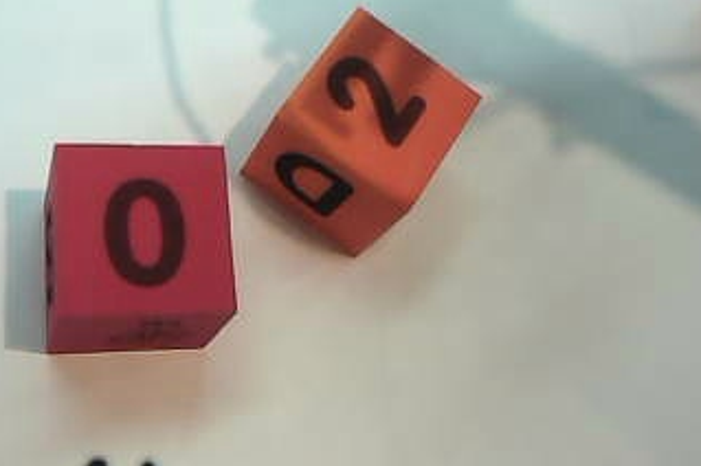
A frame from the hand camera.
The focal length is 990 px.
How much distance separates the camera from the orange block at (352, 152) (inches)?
11.9 in
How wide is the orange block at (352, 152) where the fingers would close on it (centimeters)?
4.9 cm
